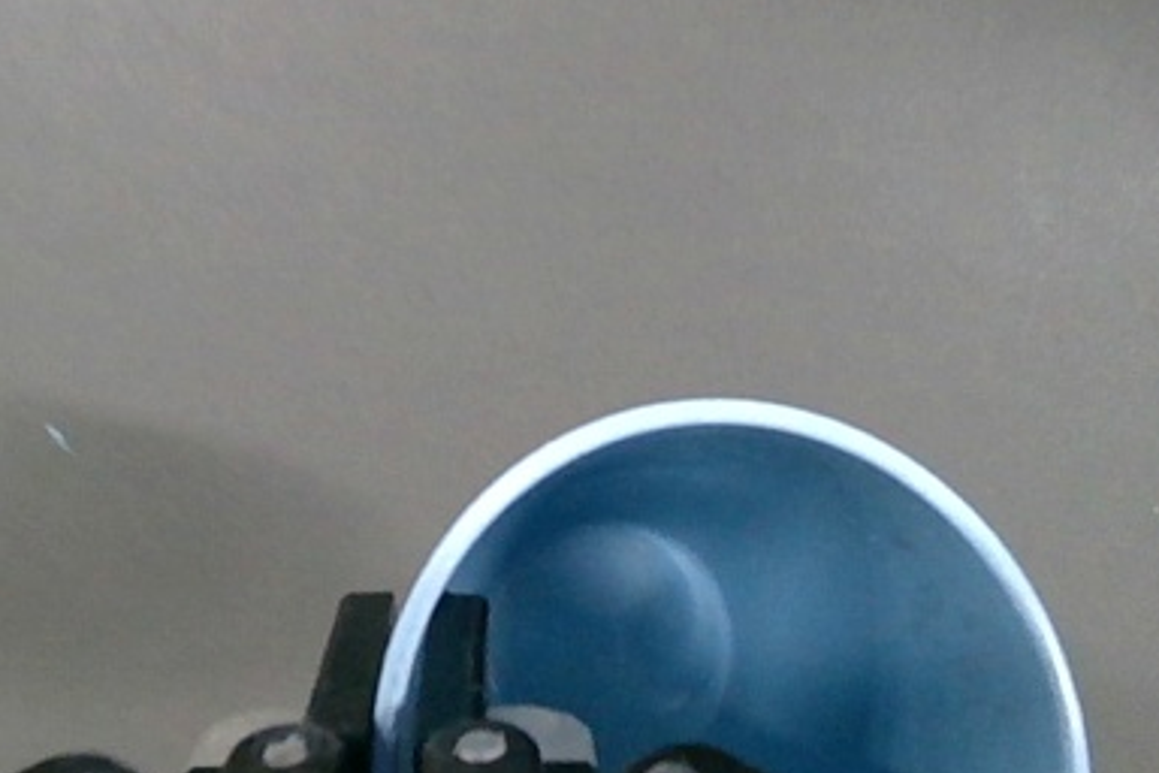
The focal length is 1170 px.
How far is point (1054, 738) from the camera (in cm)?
14.5
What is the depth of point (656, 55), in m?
0.349
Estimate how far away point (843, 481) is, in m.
0.166
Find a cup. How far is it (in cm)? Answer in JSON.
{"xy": [783, 656], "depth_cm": 20.3}
